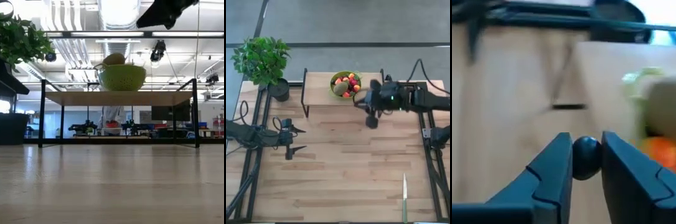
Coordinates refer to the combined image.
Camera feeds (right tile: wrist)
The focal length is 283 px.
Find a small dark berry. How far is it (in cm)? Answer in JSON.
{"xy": [584, 157], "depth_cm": 10.1}
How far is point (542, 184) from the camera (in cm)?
6.6
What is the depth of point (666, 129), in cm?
20.8
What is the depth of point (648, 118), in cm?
21.8
